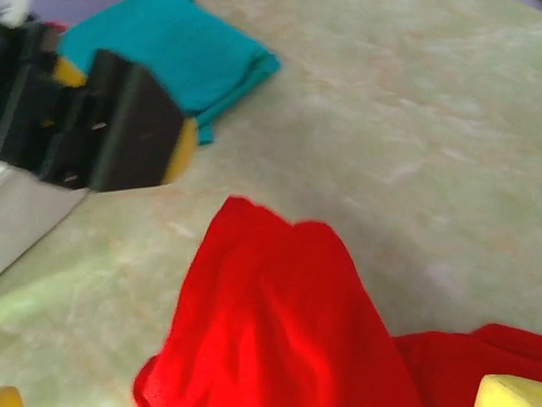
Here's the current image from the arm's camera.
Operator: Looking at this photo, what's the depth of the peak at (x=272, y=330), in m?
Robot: 0.254m.
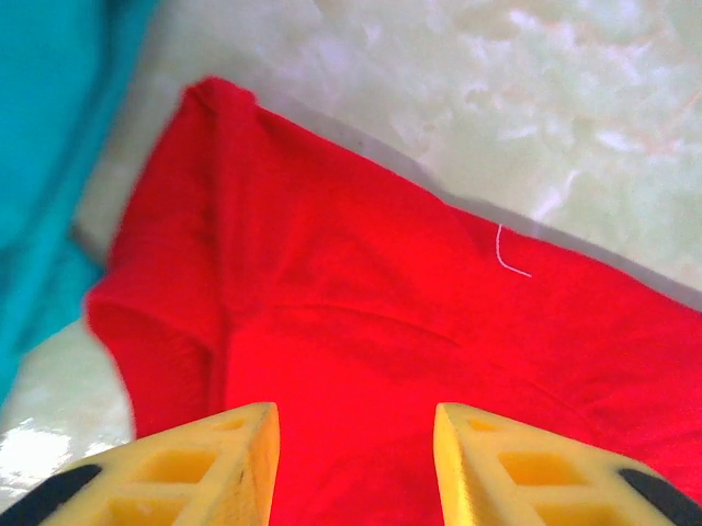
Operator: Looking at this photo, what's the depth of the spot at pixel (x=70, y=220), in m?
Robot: 0.129m.
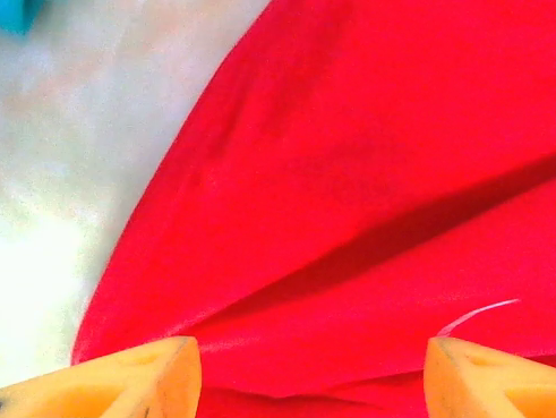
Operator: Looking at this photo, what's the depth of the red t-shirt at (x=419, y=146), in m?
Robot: 0.132m.
